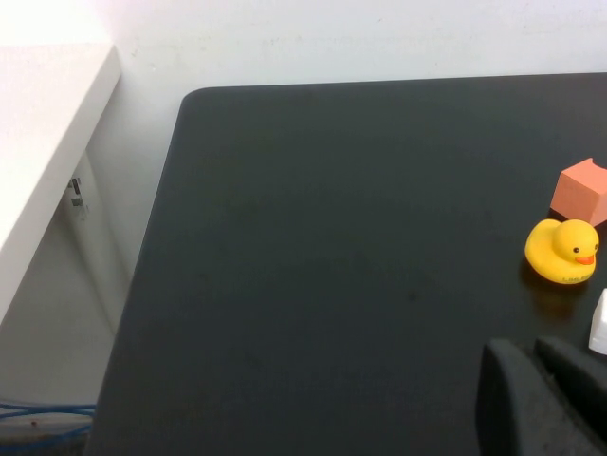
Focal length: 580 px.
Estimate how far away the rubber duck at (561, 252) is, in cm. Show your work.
Real size ≈ 4.3 cm
Endpoints: (561, 222), (561, 283)
Apparent size = 283 - 222 = 61 px
Distance = focal length * real size / apparent size = 580 * 4.3 / 61 = 40.9 cm
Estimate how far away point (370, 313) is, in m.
0.402
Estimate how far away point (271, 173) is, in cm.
53.4
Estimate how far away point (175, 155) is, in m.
0.557
